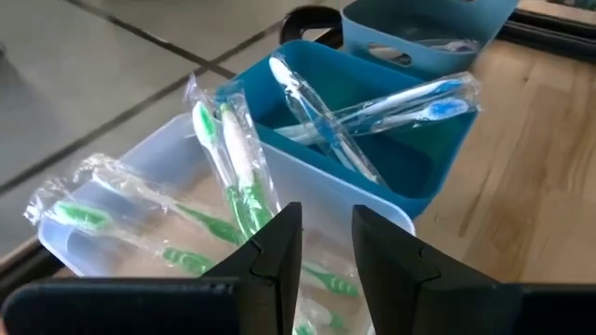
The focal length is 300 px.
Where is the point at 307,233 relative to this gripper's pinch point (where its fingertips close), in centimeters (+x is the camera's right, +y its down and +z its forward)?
(-0.4, 2.9, 11.9)

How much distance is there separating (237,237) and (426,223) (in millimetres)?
151

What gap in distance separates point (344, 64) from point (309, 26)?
0.487 ft

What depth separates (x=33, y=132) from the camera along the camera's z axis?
65.57 inches

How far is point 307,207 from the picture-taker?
0.745 ft

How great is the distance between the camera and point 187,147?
0.23m

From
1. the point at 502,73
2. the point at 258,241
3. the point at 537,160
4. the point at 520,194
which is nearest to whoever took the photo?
the point at 258,241

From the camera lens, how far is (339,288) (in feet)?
0.66

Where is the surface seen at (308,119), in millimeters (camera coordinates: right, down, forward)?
(8, -43, 259)

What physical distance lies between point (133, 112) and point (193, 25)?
1.15m

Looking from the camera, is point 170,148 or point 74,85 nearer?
point 170,148

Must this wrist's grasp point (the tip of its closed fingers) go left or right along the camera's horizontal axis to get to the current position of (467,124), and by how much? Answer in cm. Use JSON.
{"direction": "right", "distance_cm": 11.8}

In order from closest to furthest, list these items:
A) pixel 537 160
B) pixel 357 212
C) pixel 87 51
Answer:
1. pixel 357 212
2. pixel 537 160
3. pixel 87 51

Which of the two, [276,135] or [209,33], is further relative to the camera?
[209,33]

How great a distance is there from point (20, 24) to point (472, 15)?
11.475 feet

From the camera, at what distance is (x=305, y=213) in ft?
0.76

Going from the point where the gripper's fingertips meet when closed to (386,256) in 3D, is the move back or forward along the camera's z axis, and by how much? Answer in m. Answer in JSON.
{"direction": "back", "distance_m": 0.036}

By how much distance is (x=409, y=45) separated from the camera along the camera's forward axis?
0.28 m

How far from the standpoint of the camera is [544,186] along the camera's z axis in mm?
267

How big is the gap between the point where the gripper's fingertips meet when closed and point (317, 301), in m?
0.11

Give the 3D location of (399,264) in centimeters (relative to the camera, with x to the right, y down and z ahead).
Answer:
(2.2, 2.1, 6.7)

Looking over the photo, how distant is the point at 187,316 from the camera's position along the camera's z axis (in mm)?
35

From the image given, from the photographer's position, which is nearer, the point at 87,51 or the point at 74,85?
the point at 74,85

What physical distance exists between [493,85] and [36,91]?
2.51 meters

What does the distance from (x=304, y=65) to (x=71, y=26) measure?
10.257 ft

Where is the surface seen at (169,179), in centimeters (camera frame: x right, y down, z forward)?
(-9.3, 0.7, 21.4)

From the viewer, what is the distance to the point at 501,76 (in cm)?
37.9
